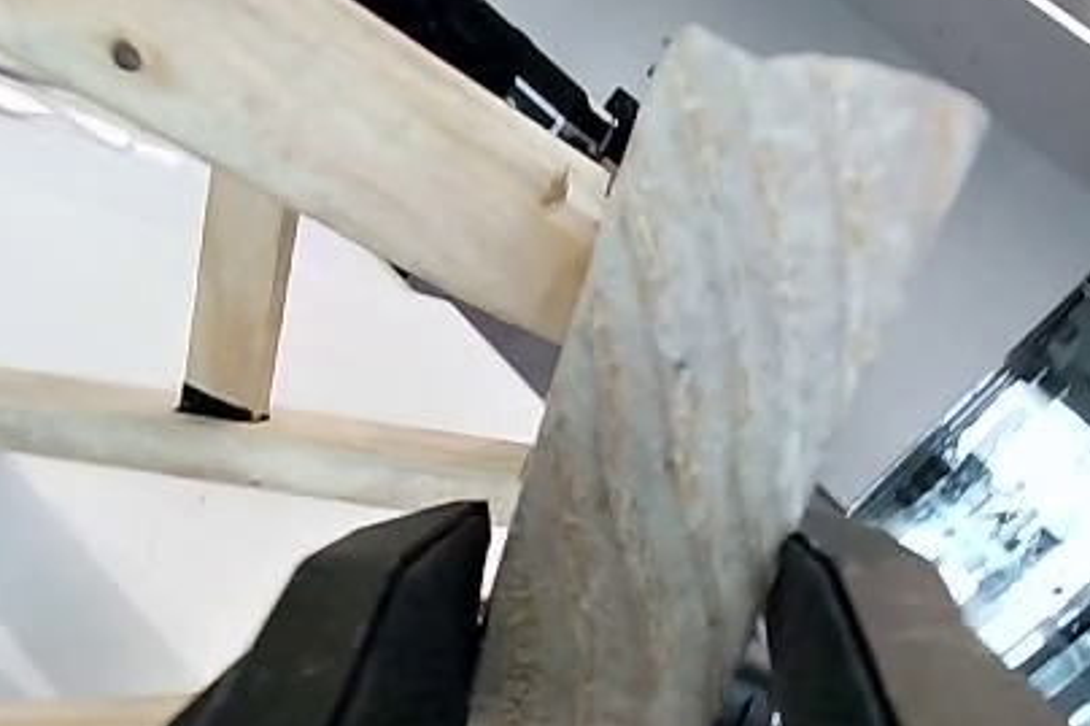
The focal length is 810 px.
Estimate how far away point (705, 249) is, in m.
0.081
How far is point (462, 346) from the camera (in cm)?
73.8
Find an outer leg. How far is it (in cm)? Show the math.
Location: (789, 182)
Endpoints: (521, 500), (758, 605)
Apparent span = √((758 − 521)² + (605 − 500)²) = 259 px
Real span ≈ 2.7 cm
Depth = focal length × real span / apparent span = 810 × 2.7 / 259 = 8.4 cm
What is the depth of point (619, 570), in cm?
8.6
